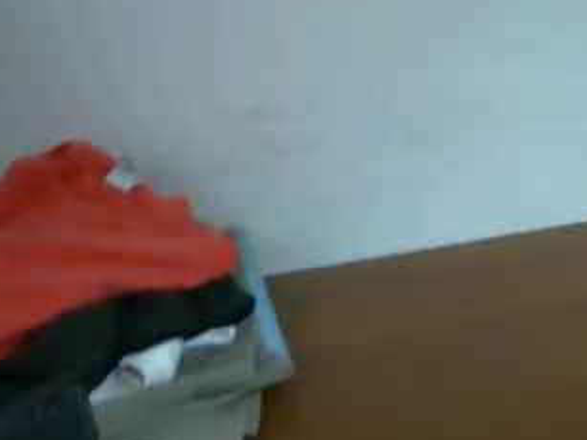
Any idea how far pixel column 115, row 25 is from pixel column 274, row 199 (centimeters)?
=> 21.7 cm
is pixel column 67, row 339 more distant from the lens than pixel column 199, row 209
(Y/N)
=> N
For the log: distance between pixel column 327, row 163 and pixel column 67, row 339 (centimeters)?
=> 29.3 cm
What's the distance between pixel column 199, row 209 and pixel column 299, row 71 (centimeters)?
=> 17.1 cm
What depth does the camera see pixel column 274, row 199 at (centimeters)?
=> 64.1 cm
